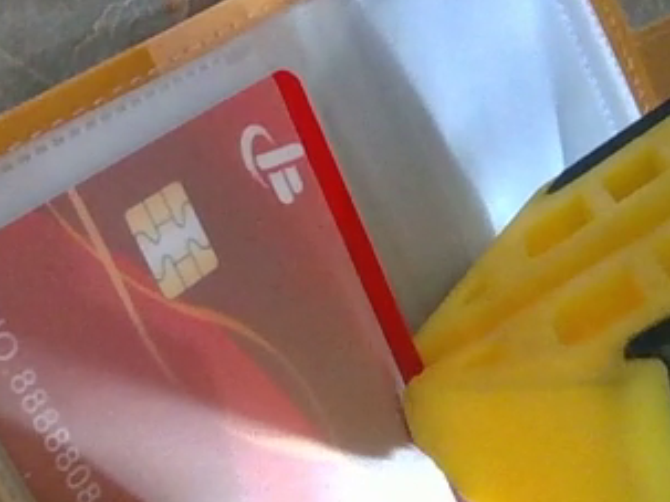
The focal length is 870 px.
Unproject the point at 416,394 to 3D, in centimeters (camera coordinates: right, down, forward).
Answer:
(1.0, 1.8, 11.3)

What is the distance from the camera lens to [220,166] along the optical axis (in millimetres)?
97

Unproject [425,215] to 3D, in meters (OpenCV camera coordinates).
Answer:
(0.013, -0.005, 0.129)

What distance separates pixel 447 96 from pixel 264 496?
6.7 centimetres

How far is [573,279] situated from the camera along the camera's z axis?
4.29 inches

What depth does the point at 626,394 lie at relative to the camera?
87mm

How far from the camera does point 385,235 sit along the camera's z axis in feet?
0.402

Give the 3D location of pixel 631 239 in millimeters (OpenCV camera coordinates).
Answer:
(36, -1, 110)

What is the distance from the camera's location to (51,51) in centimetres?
10.1

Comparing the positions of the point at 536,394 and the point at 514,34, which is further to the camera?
the point at 514,34

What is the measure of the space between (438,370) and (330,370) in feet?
0.048

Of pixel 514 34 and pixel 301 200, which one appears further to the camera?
pixel 514 34

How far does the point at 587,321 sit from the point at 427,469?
30mm

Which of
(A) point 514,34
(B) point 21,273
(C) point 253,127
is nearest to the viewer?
(B) point 21,273

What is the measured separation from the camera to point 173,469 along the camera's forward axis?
0.091 m

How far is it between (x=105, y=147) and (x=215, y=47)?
22 mm

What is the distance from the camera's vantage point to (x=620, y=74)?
165 millimetres

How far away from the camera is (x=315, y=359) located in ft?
0.345

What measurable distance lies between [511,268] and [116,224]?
0.188ft

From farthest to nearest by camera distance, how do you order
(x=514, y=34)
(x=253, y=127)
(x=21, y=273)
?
1. (x=514, y=34)
2. (x=253, y=127)
3. (x=21, y=273)

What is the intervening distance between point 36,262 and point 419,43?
71 millimetres

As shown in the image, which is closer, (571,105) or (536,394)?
(536,394)

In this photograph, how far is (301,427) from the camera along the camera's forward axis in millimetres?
103
